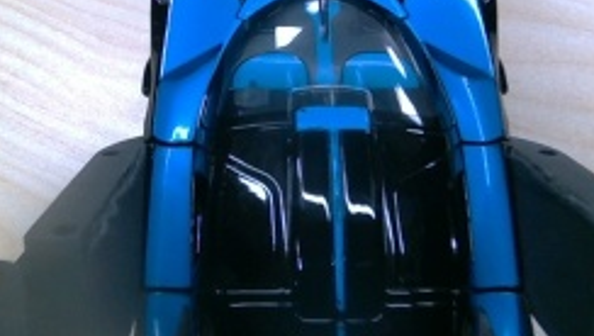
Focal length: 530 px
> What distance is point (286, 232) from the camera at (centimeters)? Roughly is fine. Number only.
8
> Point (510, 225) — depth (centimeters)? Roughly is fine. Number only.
8
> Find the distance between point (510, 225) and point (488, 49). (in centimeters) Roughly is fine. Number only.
3
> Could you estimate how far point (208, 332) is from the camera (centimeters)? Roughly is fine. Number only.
8
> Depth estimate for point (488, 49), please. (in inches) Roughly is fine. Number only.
3
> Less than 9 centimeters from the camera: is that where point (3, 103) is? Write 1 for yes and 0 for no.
0
